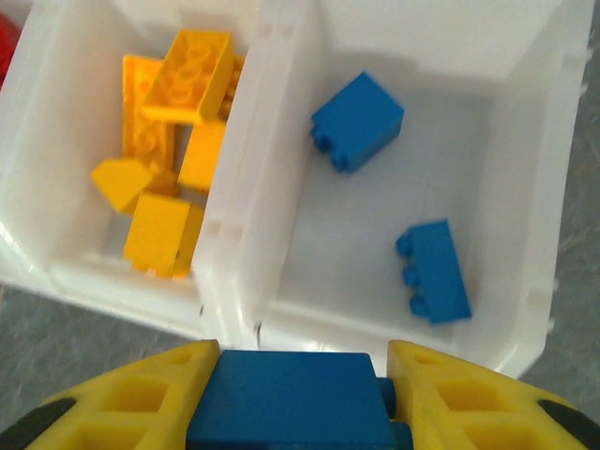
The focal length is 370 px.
If a scanner bar swept this photo starting at its right side, which would it pass over later, the small blue brick at pixel (291, 408) or the longer blue brick at pixel (434, 271)?
the small blue brick
To wedge a folded napkin into the gap between the small blue brick at pixel (291, 408) and the longer blue brick at pixel (434, 271), which side of the small blue brick at pixel (291, 408) should it go against, from the camera's view: right or left?
right
